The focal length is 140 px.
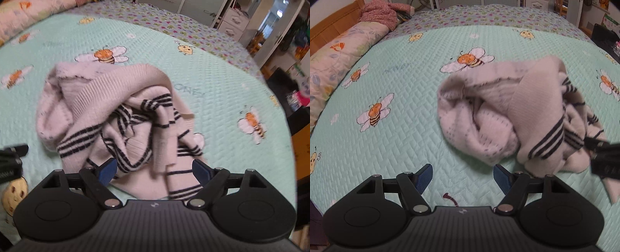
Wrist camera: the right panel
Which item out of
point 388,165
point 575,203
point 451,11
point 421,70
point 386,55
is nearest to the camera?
point 575,203

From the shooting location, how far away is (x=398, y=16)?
87.7 cm

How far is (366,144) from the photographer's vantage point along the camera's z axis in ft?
1.029

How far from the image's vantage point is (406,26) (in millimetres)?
836

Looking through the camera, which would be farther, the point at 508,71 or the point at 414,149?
the point at 414,149

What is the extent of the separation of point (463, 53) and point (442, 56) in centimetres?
8.0

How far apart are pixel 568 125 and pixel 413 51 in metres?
0.623

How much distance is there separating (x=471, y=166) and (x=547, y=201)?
0.205 meters

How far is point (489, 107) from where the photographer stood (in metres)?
0.241

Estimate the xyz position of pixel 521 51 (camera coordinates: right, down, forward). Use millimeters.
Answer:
(214, -293, 442)

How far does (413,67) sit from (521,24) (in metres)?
0.661

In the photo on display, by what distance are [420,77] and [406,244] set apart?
1.465ft

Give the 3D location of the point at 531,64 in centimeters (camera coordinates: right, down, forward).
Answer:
(12.0, -11.9, 21.4)

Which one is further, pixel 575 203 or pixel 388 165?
pixel 388 165

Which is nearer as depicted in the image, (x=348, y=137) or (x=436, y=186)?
(x=436, y=186)

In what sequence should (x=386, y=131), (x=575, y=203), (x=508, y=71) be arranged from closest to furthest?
(x=575, y=203), (x=508, y=71), (x=386, y=131)

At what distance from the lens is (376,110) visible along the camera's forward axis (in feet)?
1.224

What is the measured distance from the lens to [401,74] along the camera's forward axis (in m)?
0.446

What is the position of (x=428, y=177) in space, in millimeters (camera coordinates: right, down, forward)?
(-33, 44, 130)

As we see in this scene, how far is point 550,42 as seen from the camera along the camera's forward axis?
1.600 feet

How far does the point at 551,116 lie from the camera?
15.9 cm

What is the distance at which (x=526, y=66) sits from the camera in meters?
0.213

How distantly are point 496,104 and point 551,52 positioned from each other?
0.460 m
